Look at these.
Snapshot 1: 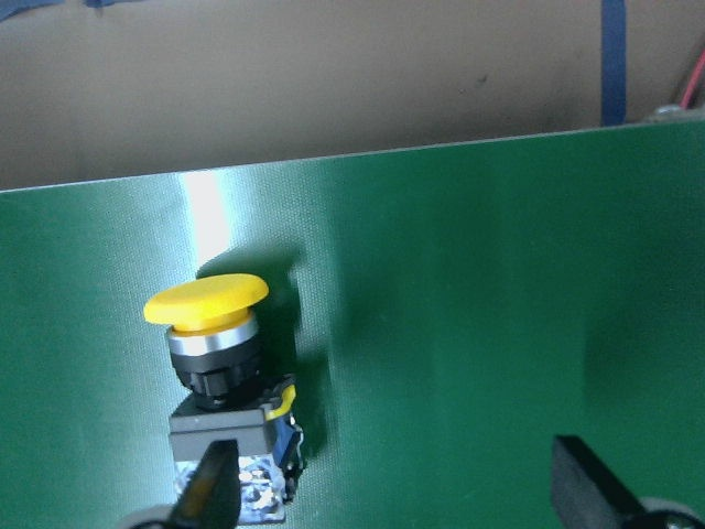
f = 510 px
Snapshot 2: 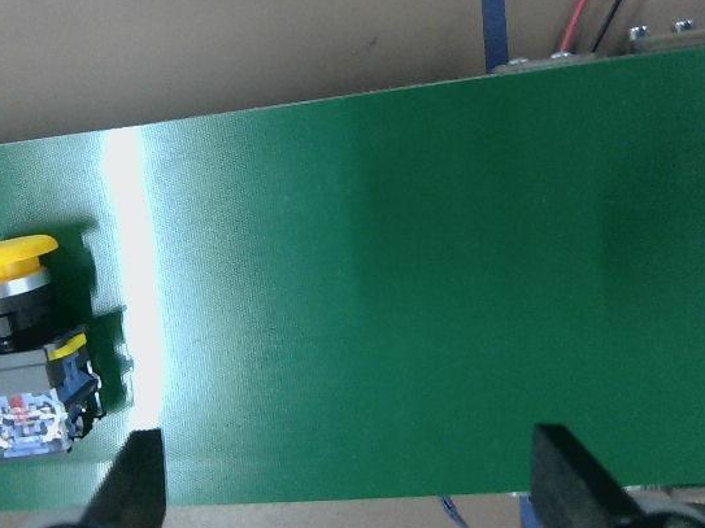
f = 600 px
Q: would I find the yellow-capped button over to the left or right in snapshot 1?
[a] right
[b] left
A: [b]
